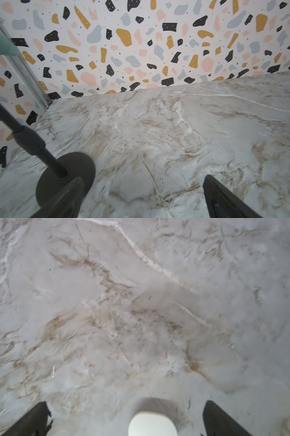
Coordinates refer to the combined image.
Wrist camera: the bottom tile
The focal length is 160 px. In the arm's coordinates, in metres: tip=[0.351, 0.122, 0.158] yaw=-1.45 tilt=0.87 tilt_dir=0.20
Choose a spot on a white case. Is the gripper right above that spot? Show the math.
White case: at (152, 433)
Spot straight below the gripper: (133, 398)
Error right in the image ~ 0.023 m
Error up in the image ~ -0.035 m
Image right, in the arm's axes = (cos(yaw), sin(yaw)) = (cos(-1.45), sin(-1.45)) = (0.121, -0.993)
Image up, in the arm's axes = (-sin(yaw), cos(yaw)) = (0.993, 0.121)
Move = error right * image right + error up * image up = 0.023 * (0.121, -0.993) + (-0.035) * (0.993, 0.121) = (-0.032, -0.027) m
New position = tip + move = (0.351, 0.122) + (-0.032, -0.027) = (0.319, 0.095) m
Distance to move = sqrt((-0.032)**2 + (-0.027)**2) = 0.042 m
Lined up (within 0.02 m)? 0.042 >= 0.02, so no
